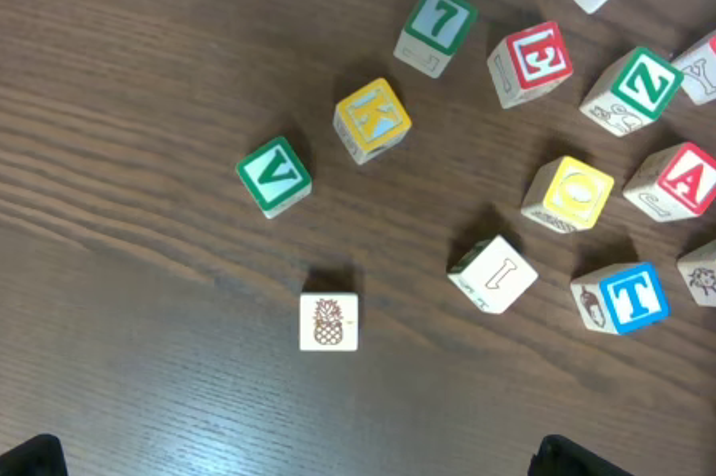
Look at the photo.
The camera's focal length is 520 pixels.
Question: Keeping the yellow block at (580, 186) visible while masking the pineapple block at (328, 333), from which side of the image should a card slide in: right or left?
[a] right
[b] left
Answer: [b]

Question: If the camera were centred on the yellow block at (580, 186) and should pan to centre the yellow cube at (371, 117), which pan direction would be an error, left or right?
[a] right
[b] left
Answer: [a]

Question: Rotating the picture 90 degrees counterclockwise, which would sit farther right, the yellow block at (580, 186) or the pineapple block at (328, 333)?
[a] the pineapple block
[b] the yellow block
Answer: [a]

